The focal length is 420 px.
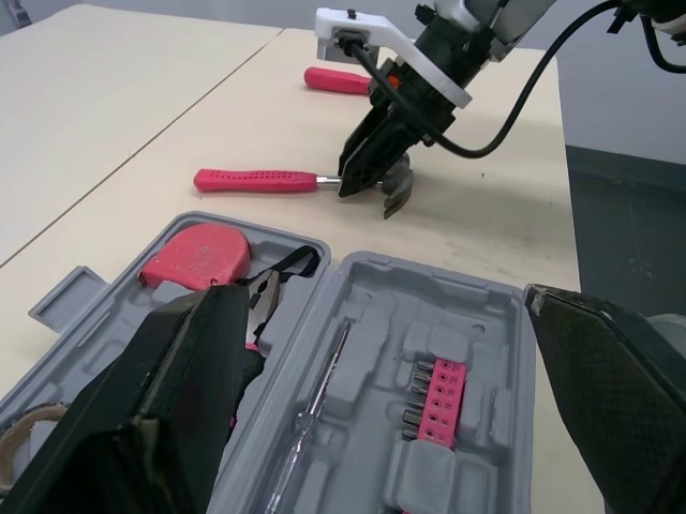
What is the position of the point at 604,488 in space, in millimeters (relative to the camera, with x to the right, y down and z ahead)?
(44, 40, 72)

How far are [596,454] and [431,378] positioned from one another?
14.2 cm

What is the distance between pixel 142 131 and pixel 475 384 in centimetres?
38.9

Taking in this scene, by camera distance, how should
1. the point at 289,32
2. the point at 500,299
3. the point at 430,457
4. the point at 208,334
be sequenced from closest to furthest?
the point at 208,334 < the point at 430,457 < the point at 500,299 < the point at 289,32

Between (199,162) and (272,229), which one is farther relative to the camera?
(199,162)

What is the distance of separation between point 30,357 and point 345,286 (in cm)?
18.5

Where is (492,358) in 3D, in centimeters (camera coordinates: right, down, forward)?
(8.0, 5.5, 22.9)

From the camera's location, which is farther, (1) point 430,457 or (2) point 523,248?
(2) point 523,248

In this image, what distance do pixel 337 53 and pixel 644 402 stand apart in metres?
0.263

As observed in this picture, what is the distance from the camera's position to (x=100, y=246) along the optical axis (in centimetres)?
30.2

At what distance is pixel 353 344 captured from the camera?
0.750 ft

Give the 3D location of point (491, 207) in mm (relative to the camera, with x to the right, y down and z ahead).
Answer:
(115, -40, 334)

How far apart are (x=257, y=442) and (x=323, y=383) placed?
4.2 centimetres

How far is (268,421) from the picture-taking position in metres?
0.195

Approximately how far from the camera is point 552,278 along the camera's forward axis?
281 mm

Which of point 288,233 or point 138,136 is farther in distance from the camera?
point 138,136

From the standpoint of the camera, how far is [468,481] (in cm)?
18.8

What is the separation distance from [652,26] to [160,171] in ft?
1.233

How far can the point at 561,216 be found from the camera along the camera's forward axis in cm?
32.6

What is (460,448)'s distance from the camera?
0.197 meters

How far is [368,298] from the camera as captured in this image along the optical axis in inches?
10.18

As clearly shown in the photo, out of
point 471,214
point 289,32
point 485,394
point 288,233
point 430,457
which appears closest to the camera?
point 430,457

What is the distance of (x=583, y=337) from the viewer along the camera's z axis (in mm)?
77
